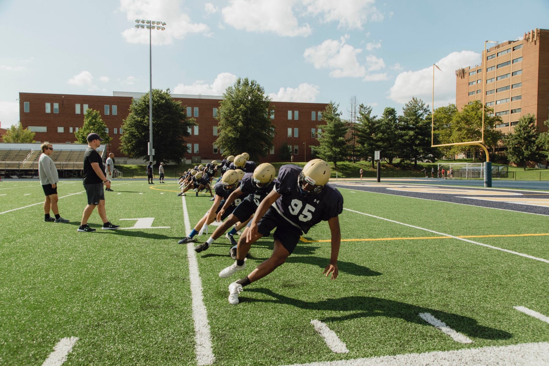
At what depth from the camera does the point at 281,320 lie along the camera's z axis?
2.97 metres

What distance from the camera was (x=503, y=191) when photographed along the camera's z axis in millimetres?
19594

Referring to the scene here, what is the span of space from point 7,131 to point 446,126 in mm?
87768

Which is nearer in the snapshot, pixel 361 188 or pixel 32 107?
pixel 361 188

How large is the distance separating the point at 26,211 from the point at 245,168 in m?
7.03

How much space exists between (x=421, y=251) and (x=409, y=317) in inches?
108

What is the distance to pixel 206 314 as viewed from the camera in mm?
3070

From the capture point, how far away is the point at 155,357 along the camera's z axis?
2.37m

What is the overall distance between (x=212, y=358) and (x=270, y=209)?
1.74m

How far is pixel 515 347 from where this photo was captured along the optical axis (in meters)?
2.57

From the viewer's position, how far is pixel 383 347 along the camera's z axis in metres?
2.54

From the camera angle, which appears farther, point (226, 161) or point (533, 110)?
point (533, 110)

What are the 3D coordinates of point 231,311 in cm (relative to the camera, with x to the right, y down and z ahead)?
(-42, 126, 315)

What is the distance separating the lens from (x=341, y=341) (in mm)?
2621

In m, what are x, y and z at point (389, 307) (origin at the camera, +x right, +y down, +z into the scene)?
(1.16, 1.27, 3.26)

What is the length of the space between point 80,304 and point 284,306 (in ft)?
6.79

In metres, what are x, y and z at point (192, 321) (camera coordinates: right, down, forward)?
(-0.74, 1.26, 2.93)

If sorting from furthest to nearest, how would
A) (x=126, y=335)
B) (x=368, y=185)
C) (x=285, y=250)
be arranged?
(x=368, y=185) → (x=285, y=250) → (x=126, y=335)

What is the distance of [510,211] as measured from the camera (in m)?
10.3

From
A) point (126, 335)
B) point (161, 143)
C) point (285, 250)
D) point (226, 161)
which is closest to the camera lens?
point (126, 335)

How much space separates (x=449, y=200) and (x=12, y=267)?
1415cm

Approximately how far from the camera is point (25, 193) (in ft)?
49.5
